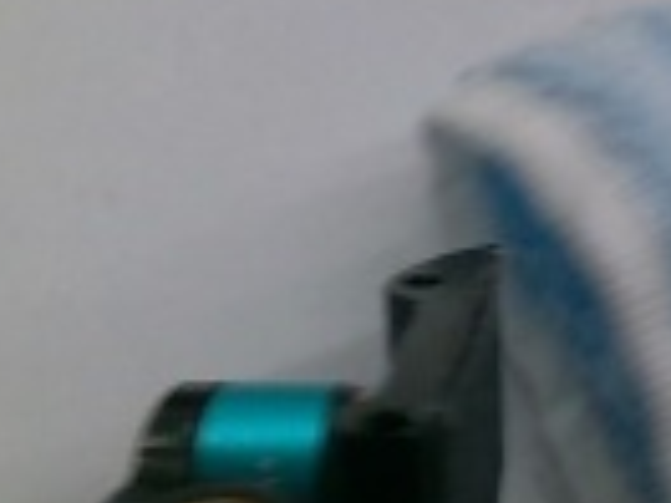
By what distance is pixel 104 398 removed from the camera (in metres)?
0.123

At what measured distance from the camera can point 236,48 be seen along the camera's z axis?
151mm

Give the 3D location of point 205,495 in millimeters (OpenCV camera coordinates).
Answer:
(-8, 16, 73)

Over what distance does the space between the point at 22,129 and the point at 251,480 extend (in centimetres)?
7.9

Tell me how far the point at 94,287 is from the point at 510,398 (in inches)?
1.96

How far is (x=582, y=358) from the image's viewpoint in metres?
0.108

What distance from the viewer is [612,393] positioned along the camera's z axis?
0.104 meters

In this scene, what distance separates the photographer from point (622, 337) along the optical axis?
0.098 meters

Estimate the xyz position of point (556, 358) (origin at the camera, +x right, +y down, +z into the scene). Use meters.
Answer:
(0.022, 0.011, 0.107)

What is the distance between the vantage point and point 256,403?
0.081 m

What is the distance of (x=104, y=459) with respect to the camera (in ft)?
0.389

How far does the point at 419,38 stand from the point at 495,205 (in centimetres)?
4.5

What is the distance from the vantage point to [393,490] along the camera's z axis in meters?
0.073

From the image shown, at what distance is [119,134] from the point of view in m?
0.143

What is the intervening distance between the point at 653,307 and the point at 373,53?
66 millimetres

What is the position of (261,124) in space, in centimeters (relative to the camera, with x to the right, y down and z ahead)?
(-0.8, -1.6, 14.4)

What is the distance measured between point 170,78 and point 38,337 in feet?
0.128

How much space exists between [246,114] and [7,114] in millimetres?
28
